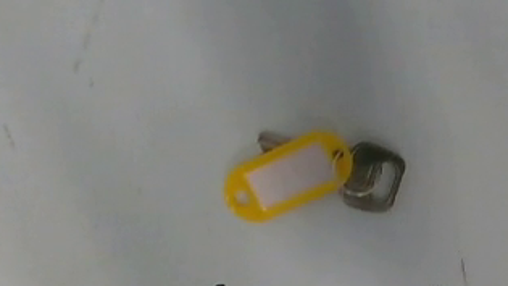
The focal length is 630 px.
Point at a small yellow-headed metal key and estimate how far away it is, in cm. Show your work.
Position in the image: (308, 168)
Edges: (228, 201), (349, 151)
Apparent span = sqrt((349 - 228)^2 + (201 - 151)^2) = 131 px
Real span: about 4.9 cm
Distance from the camera = focal length * real span / apparent span = 630 * 4.9 / 131 = 23.6 cm
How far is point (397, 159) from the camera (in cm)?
22.6
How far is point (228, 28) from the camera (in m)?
0.23
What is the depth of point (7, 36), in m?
0.24
